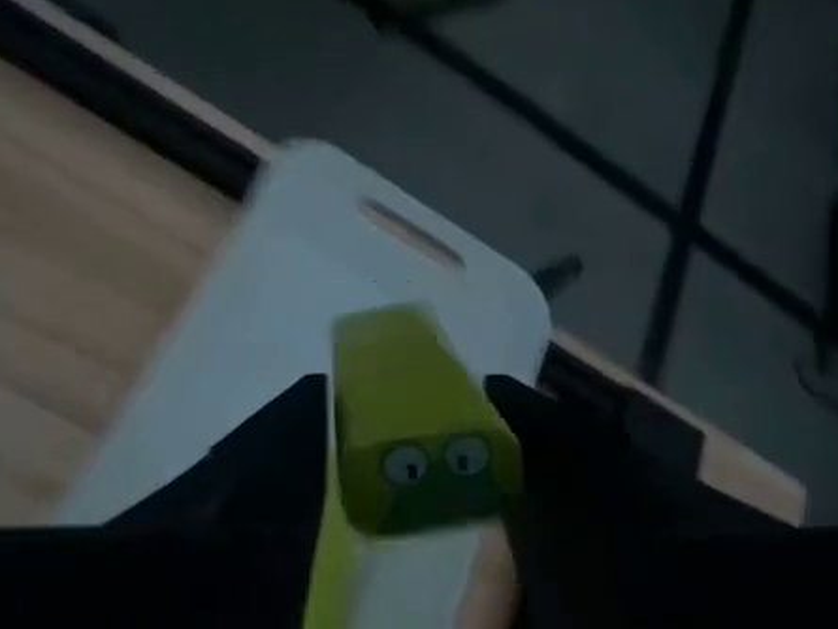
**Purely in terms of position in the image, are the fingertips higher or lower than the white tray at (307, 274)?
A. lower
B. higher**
A.

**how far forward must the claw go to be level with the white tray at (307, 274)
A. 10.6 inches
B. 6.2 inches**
B.

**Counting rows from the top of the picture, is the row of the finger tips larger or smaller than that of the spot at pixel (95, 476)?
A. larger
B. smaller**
B.

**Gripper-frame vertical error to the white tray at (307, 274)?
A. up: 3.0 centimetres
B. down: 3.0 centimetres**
B.

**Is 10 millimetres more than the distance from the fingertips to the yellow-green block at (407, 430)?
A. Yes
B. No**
B.

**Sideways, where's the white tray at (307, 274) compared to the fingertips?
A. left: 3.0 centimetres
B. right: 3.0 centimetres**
A.

